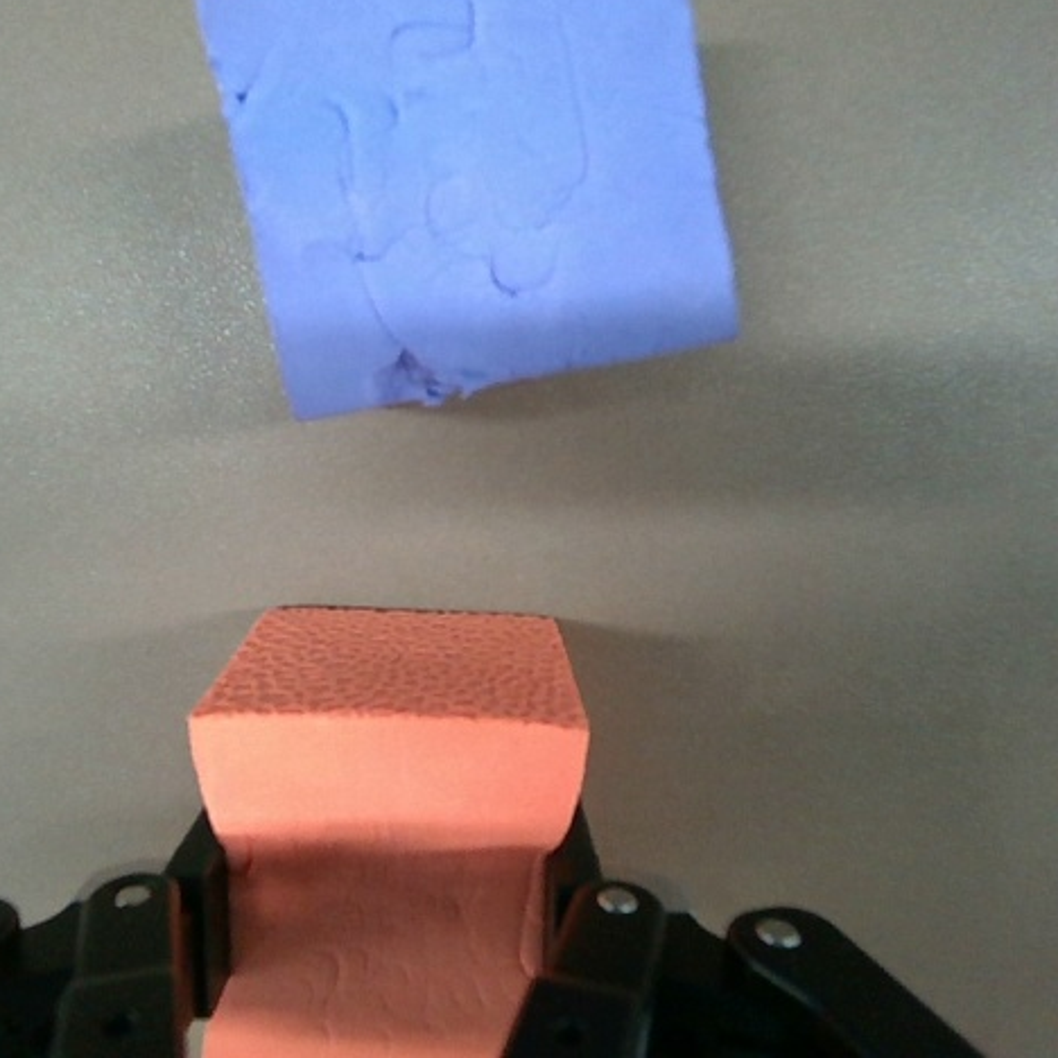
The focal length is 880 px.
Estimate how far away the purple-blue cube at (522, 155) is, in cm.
11.1
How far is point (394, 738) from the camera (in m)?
0.129
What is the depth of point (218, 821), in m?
0.132
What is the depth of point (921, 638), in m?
0.178
